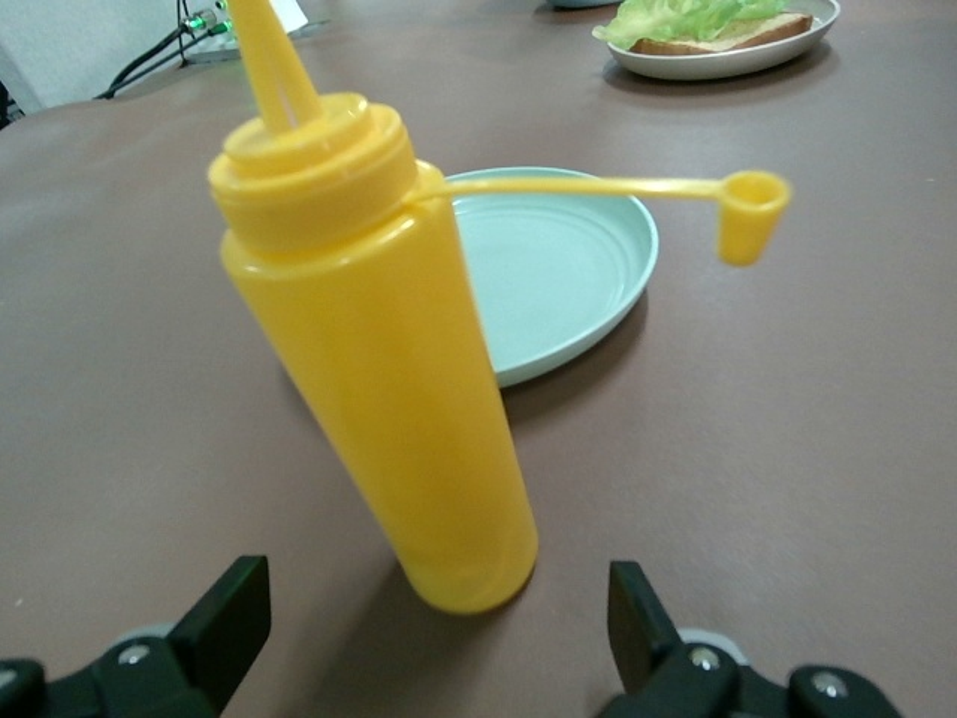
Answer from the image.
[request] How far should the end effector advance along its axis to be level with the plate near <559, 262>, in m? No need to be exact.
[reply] 0.16m ahead.
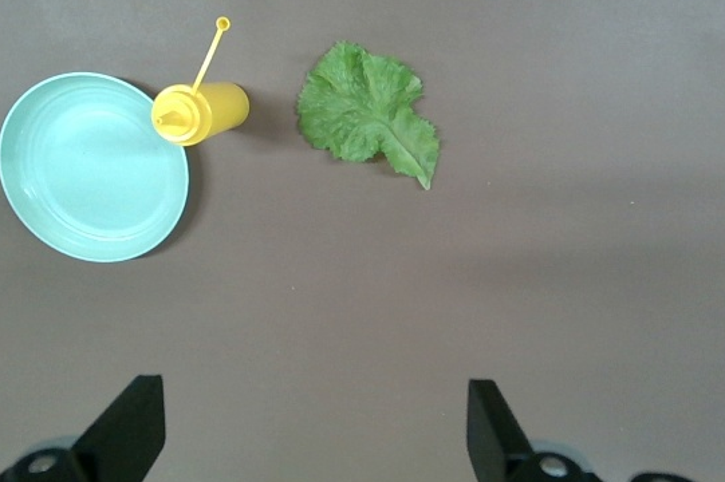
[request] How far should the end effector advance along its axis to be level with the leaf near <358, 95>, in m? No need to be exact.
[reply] 0.38m ahead.
